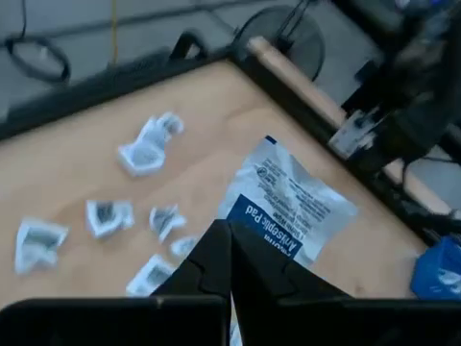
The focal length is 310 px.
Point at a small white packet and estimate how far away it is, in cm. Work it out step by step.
Pixel: (166, 219)
Edges: (151, 229), (177, 211)
Span in pixels = sqrt((177 - 151)^2 + (229 - 211)^2) = 32 px
Actual span ≈ 4.0 cm
Depth = focal length * actual span / span in pixels = 310 * 4.0 / 32 = 38.8 cm
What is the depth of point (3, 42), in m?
1.539
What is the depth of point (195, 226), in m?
0.413
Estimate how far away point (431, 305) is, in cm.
3.5
